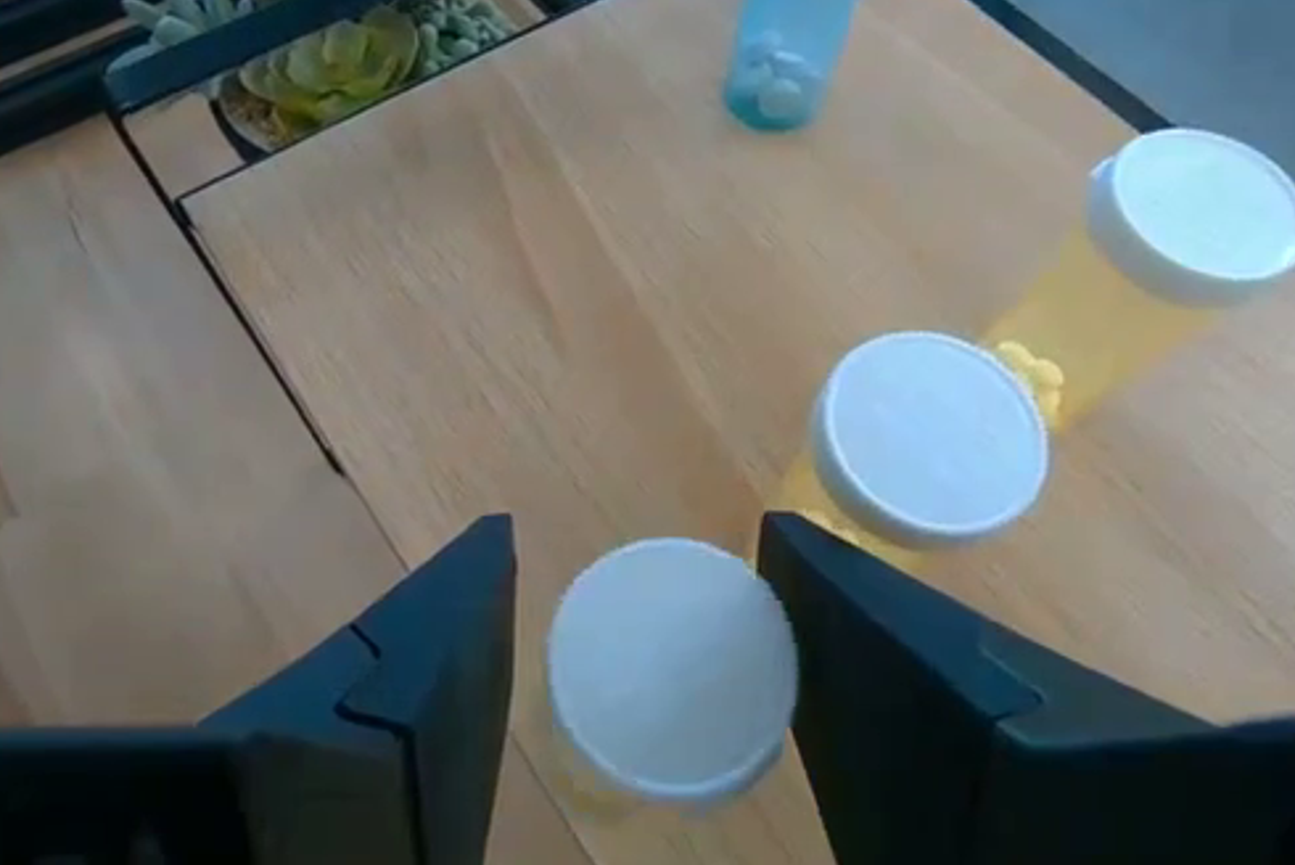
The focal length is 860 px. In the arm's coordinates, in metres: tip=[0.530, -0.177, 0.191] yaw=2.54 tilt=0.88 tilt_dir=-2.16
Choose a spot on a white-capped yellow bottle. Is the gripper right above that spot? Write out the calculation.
White-capped yellow bottle: pixel (669, 670)
Where the gripper would land: (634, 637)
Offset right in the picture ≈ -0.001 m
Offset up in the picture ≈ -0.019 m
Picture right, in the arm's axes = (cos(yaw), sin(yaw)) = (cos(2.54), sin(2.54)) = (-0.824, 0.566)
Picture up, in the arm's axes = (-sin(yaw), cos(yaw)) = (-0.566, -0.824)
Move = offset right × picture right + offset up × picture up = -0.001 × (-0.824, 0.566) + (-0.019) × (-0.566, -0.824) = (0.012, 0.015) m
New position = tip + move = (0.530, -0.177) + (0.012, 0.015) = (0.542, -0.162) m
Length of the move = √(0.012² + 0.015²) = 0.019 m
Lined up (within 0.02 m)? 0.019 < 0.02, so yes
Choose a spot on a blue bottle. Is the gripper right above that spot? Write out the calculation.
Blue bottle: pixel (788, 19)
Where the gripper would land: (634, 637)
Offset right in the picture ≈ 0.034 m
Offset up in the picture ≈ 0.119 m
Picture right, in the arm's axes = (cos(yaw), sin(yaw)) = (cos(2.54), sin(2.54)) = (-0.824, 0.566)
Picture up, in the arm's axes = (-sin(yaw), cos(yaw)) = (-0.566, -0.824)
Move = offset right × picture right + offset up × picture up = 0.034 × (-0.824, 0.566) + 0.119 × (-0.566, -0.824) = (-0.095, -0.079) m
New position = tip + move = (0.530, -0.177) + (-0.095, -0.079) = (0.435, -0.256) m
Length of the move = √((-0.095)² + (-0.079)²) = 0.124 m
Lined up (within 0.02 m)? 0.124 ≥ 0.02, so no
